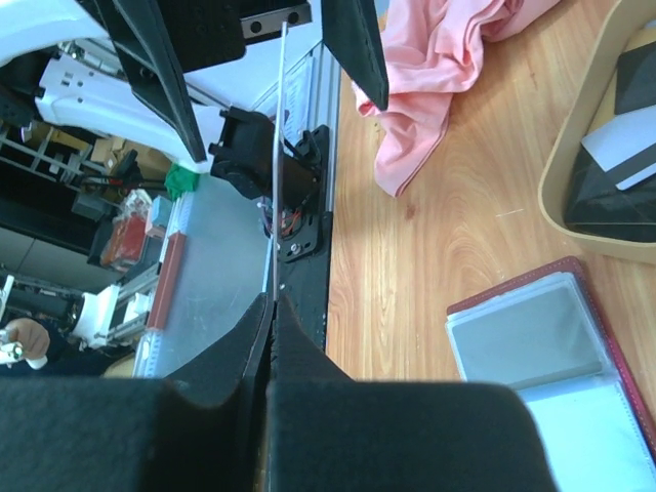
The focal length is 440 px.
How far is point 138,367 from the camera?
0.854 metres

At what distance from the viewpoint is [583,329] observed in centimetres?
28.2

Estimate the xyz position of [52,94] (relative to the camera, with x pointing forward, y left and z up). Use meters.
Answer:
(0.427, 0.283, 0.156)

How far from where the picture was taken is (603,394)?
0.266 metres

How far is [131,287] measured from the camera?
1.006 metres

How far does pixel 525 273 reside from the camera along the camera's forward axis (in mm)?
336

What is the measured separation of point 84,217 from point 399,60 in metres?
4.710

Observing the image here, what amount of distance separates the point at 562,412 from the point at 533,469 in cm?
29.0

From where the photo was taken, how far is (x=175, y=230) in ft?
3.120

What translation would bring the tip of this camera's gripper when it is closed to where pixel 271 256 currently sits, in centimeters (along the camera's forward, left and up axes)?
(46.9, 6.2, 0.4)

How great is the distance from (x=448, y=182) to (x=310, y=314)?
209 mm

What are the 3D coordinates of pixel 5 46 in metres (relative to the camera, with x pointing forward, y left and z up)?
(0.359, 0.282, 0.175)

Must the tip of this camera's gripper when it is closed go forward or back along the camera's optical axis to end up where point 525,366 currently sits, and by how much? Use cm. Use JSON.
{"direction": "forward", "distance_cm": 15.1}

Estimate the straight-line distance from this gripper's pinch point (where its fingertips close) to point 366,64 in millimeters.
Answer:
99

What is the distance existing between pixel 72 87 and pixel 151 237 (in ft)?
10.790

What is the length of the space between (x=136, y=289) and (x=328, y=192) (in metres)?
0.630

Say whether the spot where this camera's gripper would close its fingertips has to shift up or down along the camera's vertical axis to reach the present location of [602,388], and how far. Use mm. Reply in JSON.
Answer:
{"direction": "down", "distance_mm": 64}

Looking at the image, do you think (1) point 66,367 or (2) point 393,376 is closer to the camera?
(2) point 393,376

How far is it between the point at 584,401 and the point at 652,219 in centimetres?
11.3

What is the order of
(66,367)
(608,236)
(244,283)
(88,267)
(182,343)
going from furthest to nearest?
(88,267) > (66,367) > (182,343) > (244,283) > (608,236)

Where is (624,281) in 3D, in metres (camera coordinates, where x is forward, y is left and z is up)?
(0.287, -0.183, -0.022)

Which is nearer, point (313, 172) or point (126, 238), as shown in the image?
point (313, 172)

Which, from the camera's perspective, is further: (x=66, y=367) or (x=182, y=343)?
(x=66, y=367)

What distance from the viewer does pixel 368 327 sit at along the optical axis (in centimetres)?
43.4

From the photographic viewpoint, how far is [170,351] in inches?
30.16

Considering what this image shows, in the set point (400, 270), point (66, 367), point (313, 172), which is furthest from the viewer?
point (66, 367)

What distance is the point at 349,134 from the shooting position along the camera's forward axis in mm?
584
